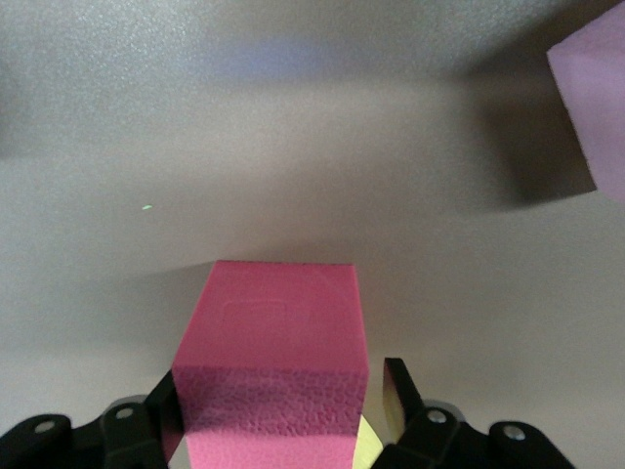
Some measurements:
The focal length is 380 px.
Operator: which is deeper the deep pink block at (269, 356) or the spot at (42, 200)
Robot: The spot at (42, 200).
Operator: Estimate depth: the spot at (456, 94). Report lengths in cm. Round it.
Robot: 13 cm.
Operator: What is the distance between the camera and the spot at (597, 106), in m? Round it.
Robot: 0.12 m.
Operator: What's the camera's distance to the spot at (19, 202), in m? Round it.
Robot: 0.15 m.
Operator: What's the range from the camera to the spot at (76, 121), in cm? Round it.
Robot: 14 cm.
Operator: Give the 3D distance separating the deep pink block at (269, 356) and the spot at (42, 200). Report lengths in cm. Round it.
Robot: 11 cm.
